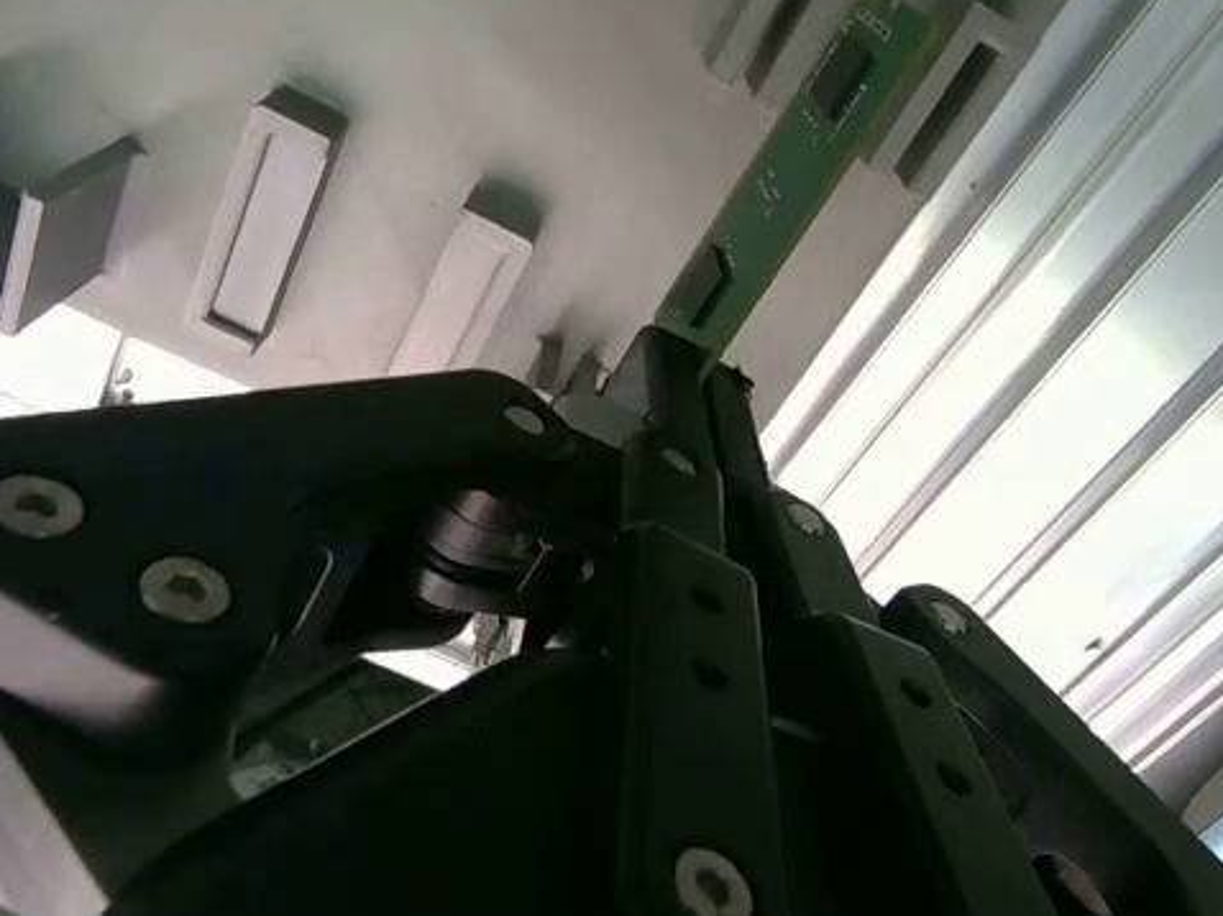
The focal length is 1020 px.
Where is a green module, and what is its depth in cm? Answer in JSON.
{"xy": [860, 83], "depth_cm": 14.7}
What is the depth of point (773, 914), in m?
0.064
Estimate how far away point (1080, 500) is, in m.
0.272
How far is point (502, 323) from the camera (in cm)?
24.2
